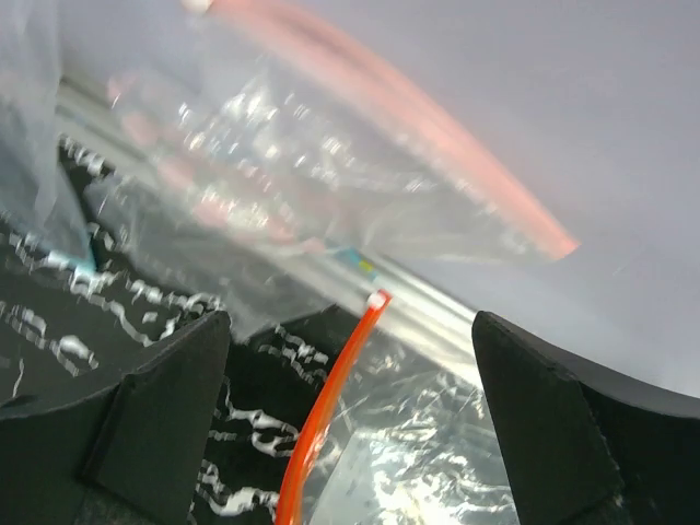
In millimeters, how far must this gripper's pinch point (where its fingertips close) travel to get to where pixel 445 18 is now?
124

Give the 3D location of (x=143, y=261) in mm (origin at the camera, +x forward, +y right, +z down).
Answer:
(382, -189, -5)

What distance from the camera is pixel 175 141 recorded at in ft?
1.161

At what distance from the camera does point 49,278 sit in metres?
0.370

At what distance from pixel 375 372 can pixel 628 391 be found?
0.974 feet

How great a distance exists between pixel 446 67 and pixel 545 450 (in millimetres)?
158

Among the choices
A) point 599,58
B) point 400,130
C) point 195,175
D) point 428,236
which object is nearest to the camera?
point 599,58

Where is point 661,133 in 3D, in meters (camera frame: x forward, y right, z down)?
(0.162, 0.118, -0.051)

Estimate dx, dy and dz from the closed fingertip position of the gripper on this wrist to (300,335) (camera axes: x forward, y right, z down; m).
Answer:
(0.226, -0.046, 0.040)

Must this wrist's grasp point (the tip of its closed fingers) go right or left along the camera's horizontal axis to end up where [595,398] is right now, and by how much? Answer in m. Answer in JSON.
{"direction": "right", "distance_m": 0.046}

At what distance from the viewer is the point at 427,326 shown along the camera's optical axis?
38.4cm

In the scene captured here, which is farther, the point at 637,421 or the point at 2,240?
the point at 2,240

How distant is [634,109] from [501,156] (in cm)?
6.5

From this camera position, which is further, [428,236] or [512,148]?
[428,236]

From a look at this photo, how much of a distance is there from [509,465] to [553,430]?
0.108 ft

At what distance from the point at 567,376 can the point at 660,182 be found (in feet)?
0.455

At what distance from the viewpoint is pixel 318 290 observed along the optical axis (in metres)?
0.387

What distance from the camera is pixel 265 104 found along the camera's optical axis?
0.920 ft

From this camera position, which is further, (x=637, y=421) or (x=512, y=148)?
(x=512, y=148)

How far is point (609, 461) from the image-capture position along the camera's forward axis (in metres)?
0.071

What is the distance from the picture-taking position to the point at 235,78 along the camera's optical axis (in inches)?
10.95

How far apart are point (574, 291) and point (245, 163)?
0.252m

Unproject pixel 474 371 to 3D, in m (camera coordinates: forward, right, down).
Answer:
(0.375, 0.105, 0.091)

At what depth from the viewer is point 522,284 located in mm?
319

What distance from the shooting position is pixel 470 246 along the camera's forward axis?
0.862 ft

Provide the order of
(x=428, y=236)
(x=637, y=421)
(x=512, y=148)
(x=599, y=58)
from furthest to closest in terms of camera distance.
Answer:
(x=428, y=236) > (x=512, y=148) > (x=599, y=58) > (x=637, y=421)

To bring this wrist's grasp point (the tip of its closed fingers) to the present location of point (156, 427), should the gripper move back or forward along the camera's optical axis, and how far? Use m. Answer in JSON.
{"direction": "back", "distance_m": 0.053}
